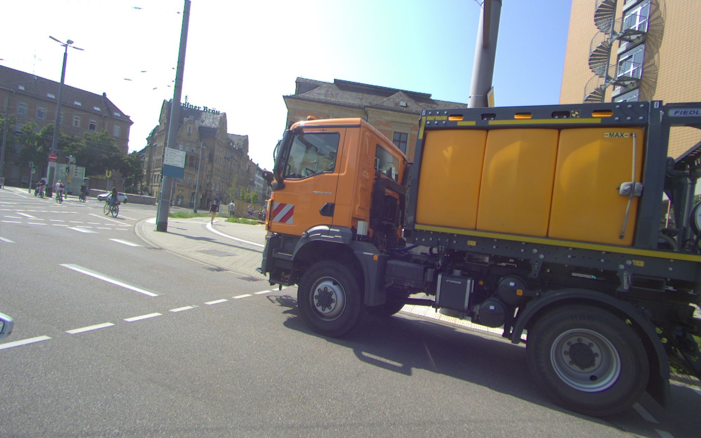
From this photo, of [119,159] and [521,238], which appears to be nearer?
[521,238]

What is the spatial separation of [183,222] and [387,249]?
23138mm

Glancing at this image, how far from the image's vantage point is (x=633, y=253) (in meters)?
3.49

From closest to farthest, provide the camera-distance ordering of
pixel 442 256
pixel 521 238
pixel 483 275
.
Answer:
pixel 521 238
pixel 483 275
pixel 442 256

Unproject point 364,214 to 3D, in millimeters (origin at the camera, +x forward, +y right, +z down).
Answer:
(5090, 175, -200)

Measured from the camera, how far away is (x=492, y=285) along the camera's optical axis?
178 inches

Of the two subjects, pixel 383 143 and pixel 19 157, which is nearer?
pixel 383 143

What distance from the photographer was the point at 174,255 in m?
10.8

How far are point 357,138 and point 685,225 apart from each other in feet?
15.4

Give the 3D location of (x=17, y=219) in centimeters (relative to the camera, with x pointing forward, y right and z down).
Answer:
(1390, -1290, -36)

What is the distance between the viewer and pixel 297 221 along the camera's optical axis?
5324 millimetres

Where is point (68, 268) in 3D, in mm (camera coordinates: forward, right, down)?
(7029, -5524, 753)

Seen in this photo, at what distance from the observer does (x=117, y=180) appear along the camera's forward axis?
7450 centimetres

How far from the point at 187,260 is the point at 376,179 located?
24.2ft

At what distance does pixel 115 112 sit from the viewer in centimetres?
7410

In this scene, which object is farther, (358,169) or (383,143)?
(383,143)

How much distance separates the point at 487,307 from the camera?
445cm

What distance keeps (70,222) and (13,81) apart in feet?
232

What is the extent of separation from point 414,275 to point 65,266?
702cm

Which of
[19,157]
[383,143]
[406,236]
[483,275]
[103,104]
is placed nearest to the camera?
[483,275]

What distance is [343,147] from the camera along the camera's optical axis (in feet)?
16.4

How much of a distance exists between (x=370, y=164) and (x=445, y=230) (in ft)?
4.75

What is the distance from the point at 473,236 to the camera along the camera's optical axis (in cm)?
416
